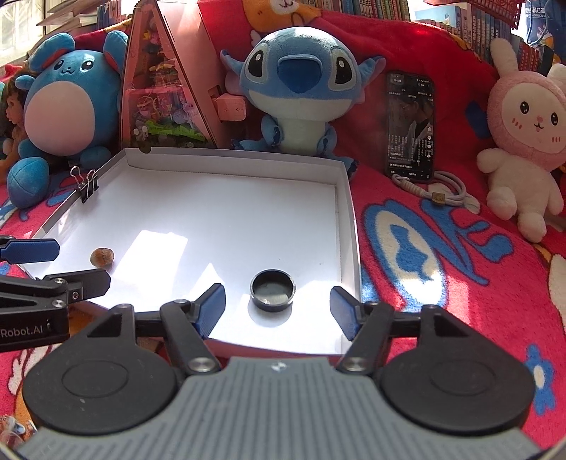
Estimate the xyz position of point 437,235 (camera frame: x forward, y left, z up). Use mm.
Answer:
(259, -178, -12)

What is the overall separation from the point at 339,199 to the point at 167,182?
0.209 m

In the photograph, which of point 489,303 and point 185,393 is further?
point 489,303

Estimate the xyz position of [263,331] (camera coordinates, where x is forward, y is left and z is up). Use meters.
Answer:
(0.179, 0.012, -0.076)

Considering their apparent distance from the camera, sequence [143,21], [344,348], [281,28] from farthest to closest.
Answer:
[281,28] > [143,21] > [344,348]

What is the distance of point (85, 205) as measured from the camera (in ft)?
0.838

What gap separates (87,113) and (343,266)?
1.297 ft

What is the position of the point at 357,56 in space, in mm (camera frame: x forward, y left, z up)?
(313, -112, 244)

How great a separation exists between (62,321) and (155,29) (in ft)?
1.080

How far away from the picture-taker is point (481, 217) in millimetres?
281

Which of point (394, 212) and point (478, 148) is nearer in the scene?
point (394, 212)

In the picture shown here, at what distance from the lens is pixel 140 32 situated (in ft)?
0.759

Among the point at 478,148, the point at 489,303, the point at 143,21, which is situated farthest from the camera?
the point at 478,148

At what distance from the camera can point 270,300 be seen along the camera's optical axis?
0.628ft

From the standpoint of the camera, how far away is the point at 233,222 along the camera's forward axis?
0.260 m

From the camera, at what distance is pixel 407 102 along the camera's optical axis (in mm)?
326

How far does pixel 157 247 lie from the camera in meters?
0.229

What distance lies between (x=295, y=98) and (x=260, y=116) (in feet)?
0.255

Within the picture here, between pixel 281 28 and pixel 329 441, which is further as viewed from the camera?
pixel 281 28

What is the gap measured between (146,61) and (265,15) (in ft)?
0.597

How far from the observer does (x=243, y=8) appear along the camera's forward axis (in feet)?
0.986

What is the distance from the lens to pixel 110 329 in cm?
7.0

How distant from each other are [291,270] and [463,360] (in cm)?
17.6
